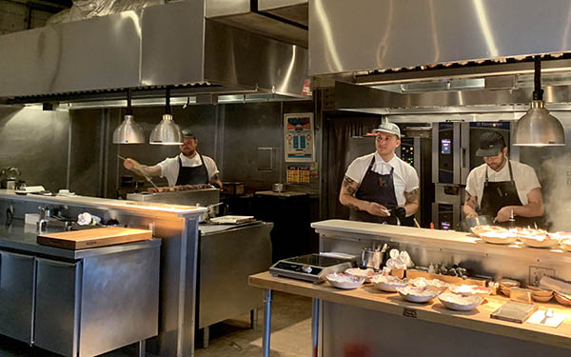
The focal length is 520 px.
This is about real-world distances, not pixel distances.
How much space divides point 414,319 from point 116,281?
6.81 ft

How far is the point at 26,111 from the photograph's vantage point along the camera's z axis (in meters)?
7.12

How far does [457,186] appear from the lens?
19.0 ft

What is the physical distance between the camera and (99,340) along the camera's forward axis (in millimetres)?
3609

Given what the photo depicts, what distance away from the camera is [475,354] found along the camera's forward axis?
9.75 ft

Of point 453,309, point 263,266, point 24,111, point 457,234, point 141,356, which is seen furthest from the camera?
point 24,111

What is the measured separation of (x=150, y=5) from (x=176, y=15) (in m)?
0.38

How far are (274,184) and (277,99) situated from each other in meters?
1.25

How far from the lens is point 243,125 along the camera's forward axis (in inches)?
319

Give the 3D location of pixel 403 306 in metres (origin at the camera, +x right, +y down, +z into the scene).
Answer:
(0.61, 0.65, 2.64)

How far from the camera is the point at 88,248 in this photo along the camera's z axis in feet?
11.6

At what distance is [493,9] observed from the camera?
2684 millimetres

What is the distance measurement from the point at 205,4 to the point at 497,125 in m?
3.41

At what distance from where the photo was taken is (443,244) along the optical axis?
10.2 ft

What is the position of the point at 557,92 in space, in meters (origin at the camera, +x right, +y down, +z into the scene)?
(2.65, -0.83, 5.03)

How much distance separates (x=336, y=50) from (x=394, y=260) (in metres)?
1.34

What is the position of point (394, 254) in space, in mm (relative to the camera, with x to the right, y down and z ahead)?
(680, 475, 3223)

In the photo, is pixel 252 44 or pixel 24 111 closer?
pixel 252 44

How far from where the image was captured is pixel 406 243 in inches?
130

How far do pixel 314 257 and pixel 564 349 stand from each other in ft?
4.96

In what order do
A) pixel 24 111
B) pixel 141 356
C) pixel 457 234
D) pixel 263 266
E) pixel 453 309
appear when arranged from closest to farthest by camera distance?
pixel 453 309 < pixel 457 234 < pixel 141 356 < pixel 263 266 < pixel 24 111

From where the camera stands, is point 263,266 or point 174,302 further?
point 263,266

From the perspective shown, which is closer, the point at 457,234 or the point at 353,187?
the point at 457,234
